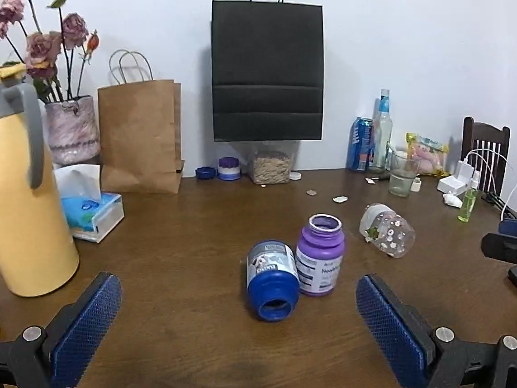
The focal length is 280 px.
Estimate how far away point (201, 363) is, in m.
0.251
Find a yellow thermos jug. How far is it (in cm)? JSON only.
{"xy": [12, 184], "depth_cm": 24.9}
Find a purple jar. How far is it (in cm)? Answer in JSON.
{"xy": [321, 245], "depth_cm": 31.7}
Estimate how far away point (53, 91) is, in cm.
49.5
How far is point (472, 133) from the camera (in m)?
0.757
